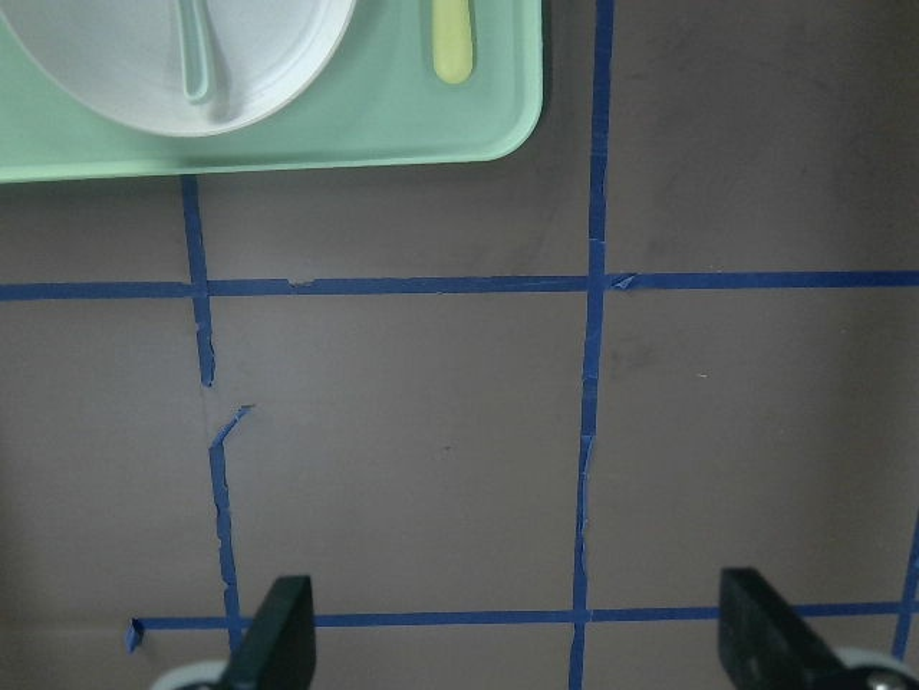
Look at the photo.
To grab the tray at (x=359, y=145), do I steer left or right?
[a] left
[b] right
[a]
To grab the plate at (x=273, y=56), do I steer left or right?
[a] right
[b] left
[b]
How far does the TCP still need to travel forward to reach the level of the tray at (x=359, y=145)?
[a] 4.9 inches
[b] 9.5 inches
[b]
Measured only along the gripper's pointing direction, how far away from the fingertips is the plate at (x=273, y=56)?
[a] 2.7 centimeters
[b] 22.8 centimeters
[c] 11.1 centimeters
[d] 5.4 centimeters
[b]
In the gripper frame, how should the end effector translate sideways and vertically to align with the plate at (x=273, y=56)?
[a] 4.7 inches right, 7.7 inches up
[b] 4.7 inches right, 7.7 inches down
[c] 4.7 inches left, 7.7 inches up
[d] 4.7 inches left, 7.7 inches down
[c]
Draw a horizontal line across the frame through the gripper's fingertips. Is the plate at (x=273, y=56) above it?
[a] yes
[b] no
[a]
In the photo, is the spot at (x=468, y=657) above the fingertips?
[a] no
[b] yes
[a]
